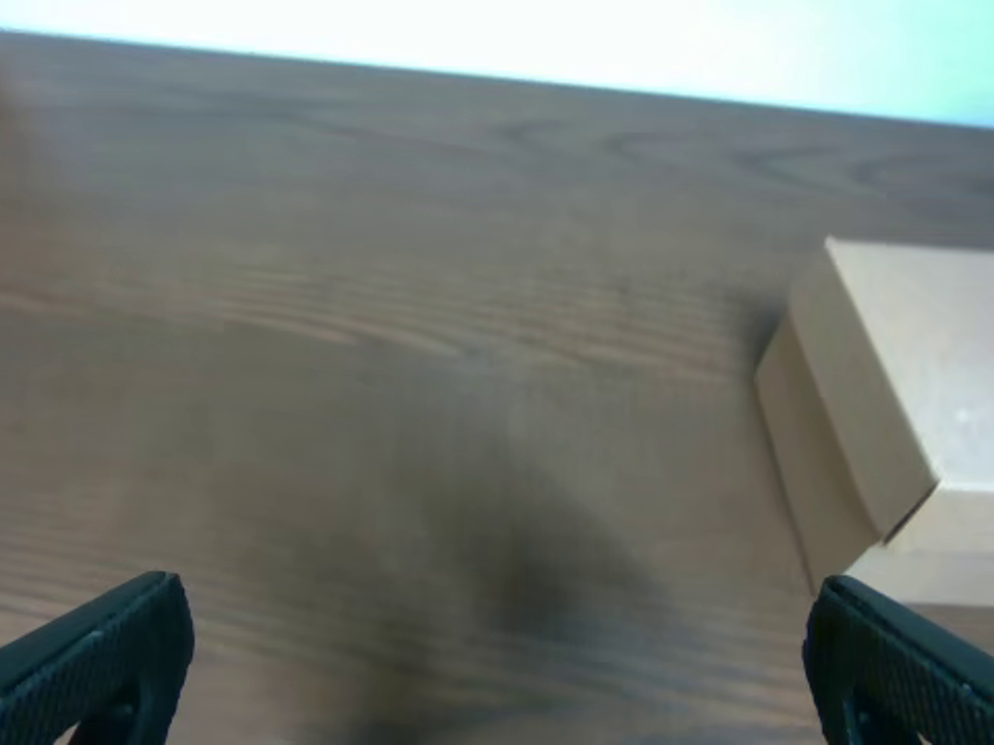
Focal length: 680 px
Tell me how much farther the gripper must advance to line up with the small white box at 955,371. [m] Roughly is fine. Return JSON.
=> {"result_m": 0.16}
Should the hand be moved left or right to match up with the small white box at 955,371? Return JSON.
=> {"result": "right"}
